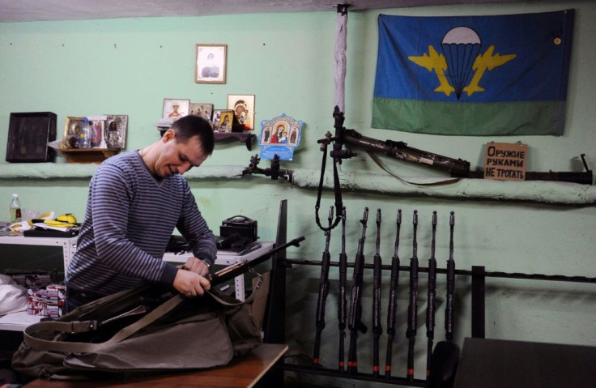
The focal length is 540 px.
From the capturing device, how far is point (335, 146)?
298 centimetres

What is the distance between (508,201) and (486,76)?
694mm

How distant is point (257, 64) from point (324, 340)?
5.58ft

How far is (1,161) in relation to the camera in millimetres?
3561

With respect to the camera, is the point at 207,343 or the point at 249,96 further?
the point at 249,96

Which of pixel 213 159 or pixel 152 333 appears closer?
pixel 152 333

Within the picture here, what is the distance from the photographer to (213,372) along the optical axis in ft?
4.74

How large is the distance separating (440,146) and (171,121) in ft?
5.16

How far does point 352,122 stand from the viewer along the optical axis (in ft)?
10.4

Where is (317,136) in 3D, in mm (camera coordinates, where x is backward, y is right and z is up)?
(-3207, 118, 341)

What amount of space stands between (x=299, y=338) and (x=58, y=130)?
2.03 meters

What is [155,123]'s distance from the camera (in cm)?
338

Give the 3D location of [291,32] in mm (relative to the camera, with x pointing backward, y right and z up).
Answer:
(-3225, -36, 960)

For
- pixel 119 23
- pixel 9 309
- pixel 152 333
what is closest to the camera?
pixel 152 333

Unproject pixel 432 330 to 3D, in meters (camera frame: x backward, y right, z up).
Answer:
(-2.76, 0.69, -0.69)

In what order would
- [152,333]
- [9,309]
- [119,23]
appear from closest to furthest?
[152,333] → [9,309] → [119,23]

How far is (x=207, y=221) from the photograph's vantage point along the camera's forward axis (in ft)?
11.0

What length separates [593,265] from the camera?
2.88 meters

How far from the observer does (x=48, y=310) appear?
2859mm

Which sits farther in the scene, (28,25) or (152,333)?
(28,25)

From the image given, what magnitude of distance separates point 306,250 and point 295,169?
490 millimetres

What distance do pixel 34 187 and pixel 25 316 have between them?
1007 mm

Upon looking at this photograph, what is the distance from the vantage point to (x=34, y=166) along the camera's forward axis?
134 inches
